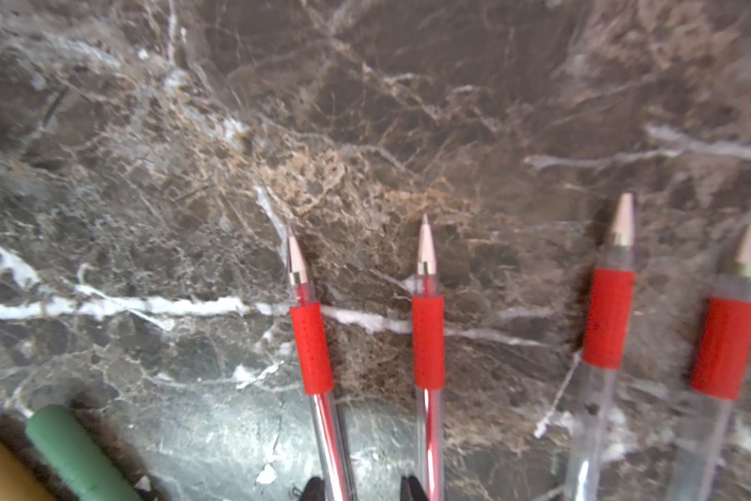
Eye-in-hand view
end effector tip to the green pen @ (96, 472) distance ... 10.6 centimetres
